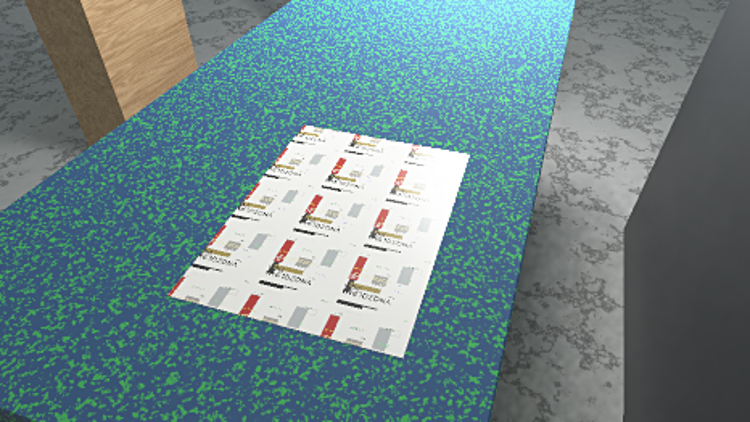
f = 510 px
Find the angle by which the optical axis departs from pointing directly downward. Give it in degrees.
50
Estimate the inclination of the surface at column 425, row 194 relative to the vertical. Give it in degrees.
90
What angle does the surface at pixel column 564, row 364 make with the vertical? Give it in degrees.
90
